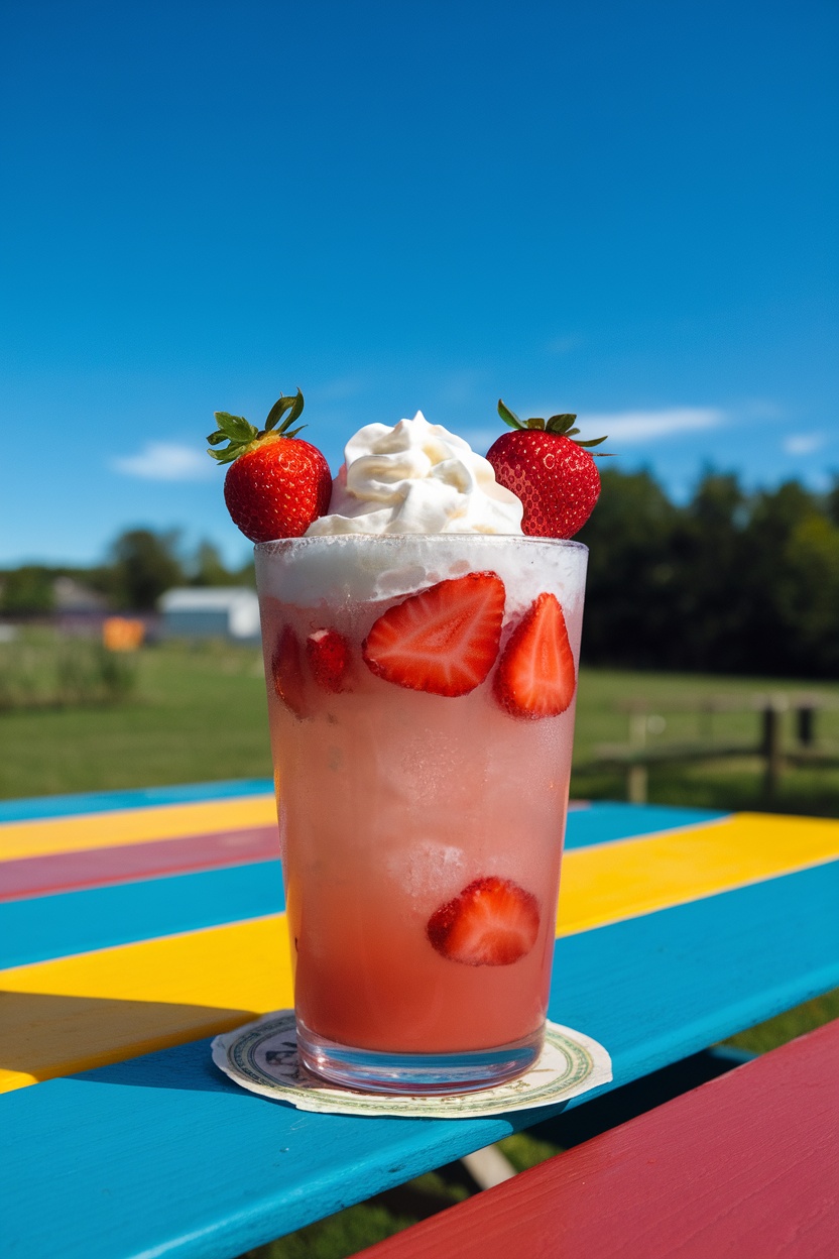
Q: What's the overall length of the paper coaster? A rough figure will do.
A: 104 millimeters.
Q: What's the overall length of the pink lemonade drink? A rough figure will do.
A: 150 millimeters.
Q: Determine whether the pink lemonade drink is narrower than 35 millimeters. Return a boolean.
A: False
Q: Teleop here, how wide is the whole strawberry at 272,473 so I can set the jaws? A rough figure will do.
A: 29 millimeters.
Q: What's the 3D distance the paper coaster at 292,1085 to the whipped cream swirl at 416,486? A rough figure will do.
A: 164 millimeters.
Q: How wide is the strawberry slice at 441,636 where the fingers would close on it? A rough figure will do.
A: 29 millimeters.
